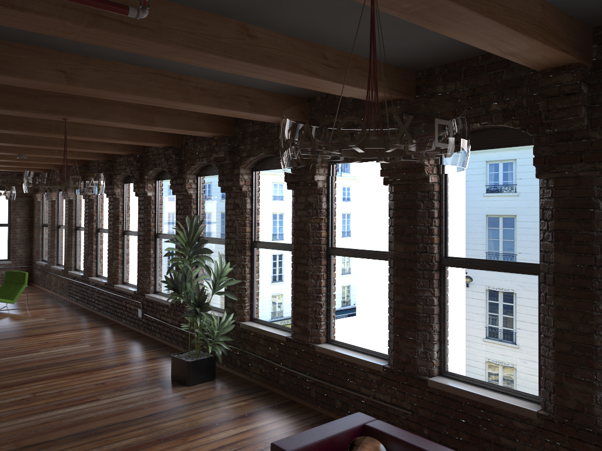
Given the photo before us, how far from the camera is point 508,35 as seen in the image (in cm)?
290

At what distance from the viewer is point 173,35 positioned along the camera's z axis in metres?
3.12

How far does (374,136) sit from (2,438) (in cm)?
493

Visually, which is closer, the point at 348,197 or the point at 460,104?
the point at 460,104

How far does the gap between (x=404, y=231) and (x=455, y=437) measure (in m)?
1.78

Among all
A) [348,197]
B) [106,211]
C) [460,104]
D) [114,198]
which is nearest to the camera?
[460,104]

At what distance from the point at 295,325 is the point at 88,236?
713cm

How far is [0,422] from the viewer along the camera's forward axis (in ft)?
17.1

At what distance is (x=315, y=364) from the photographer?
222 inches

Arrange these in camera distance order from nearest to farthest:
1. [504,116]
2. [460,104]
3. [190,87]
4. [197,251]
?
[504,116], [460,104], [190,87], [197,251]

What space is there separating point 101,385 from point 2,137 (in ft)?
13.1

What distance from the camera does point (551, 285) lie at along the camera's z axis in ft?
12.4

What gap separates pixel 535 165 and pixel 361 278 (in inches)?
86.3

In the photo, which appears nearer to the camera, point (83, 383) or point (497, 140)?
point (497, 140)

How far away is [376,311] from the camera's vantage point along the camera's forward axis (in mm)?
5218

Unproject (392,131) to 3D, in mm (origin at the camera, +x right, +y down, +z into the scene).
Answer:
(324, -247, 1845)

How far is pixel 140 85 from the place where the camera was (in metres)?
4.52

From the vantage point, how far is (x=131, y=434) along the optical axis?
16.3 ft

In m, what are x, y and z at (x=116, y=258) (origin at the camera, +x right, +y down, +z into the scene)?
(-3.61, 1.12, 10.20)

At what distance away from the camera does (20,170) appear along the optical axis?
518 inches

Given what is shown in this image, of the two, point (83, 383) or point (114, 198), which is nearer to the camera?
point (83, 383)

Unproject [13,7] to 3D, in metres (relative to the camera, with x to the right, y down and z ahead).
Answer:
(-1.42, -0.96, 2.57)

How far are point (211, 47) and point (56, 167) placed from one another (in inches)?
411
